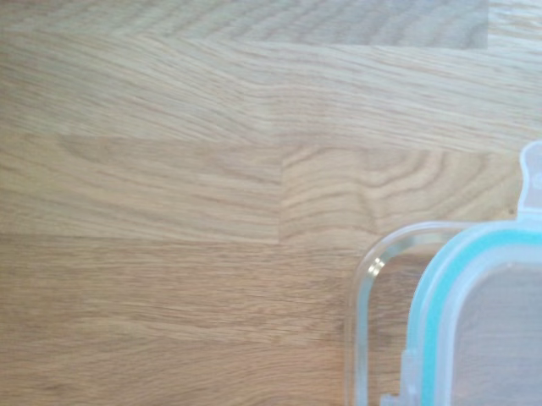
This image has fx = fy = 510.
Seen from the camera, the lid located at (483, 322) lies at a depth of 10 in.
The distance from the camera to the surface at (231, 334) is 10 in.
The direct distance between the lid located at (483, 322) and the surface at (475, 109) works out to 4 in.
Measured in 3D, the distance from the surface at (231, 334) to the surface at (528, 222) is 6 in.
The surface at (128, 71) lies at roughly 10 in from the camera.
